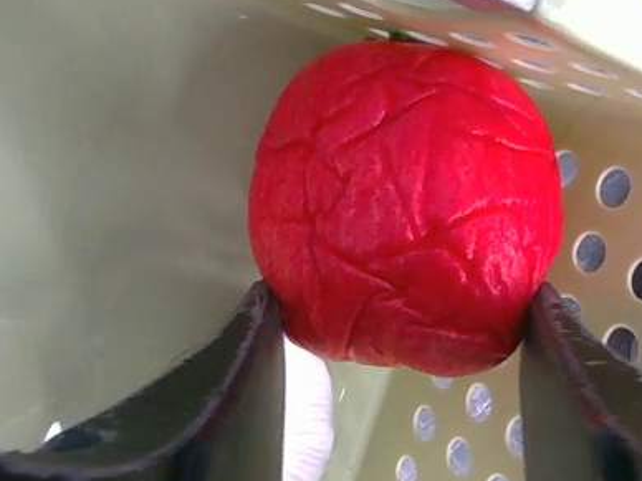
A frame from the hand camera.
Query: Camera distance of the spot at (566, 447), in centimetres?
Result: 8.7 cm
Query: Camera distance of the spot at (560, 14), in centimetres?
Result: 9.2 cm
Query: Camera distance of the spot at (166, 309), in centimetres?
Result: 17.3 cm
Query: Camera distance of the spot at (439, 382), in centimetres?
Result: 18.9 cm
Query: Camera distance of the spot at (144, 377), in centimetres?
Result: 17.7 cm
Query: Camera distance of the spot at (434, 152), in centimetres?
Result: 11.8 cm
